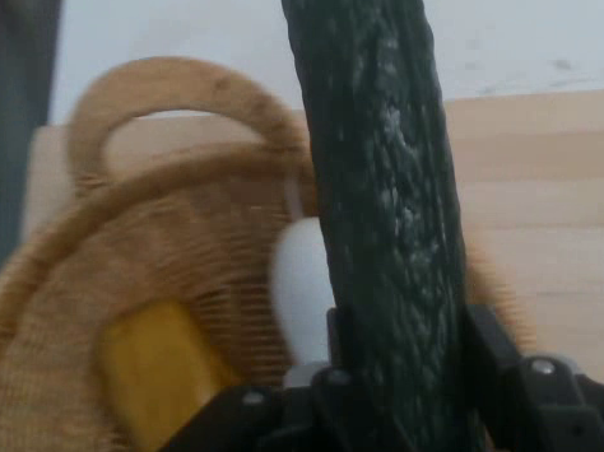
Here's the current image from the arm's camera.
Q1. Tell me how far into the scene pixel (x=238, y=43) sits, measured from the camera. [cm]
A1. 44.9

Q2. Which object, pixel (x=469, y=73) or pixel (x=32, y=92), has more distance to the camera?
A2. pixel (x=32, y=92)

Q3. Please compare pixel (x=444, y=192) and pixel (x=190, y=392) and say which is nearer to the camera.
A3. pixel (x=444, y=192)

Q4. What's the distance from my viewpoint to pixel (x=1, y=427)? [cm]
A4. 35.9

Q5. how far away is pixel (x=61, y=416) from the camera in this shot
[cm]
A5. 37.9

